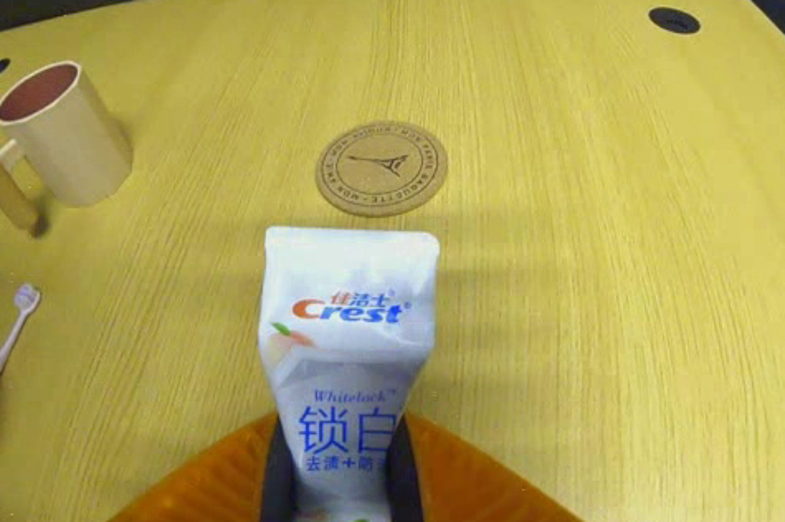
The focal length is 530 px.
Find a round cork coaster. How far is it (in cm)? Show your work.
Position in the image: (382, 167)
Endpoints: (316, 170), (445, 170)
Size in the image = 445 - 316 = 129 px
True size ≈ 9.0 cm
Depth = focal length * true size / size in the image = 530 * 9.0 / 129 = 37.0 cm
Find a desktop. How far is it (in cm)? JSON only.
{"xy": [665, 276], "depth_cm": 25.8}
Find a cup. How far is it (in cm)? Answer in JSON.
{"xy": [65, 136], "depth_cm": 34.1}
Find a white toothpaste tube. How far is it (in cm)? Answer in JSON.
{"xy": [342, 359], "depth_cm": 11.9}
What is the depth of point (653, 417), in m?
0.207
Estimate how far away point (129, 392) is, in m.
0.278
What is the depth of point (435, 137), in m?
0.374
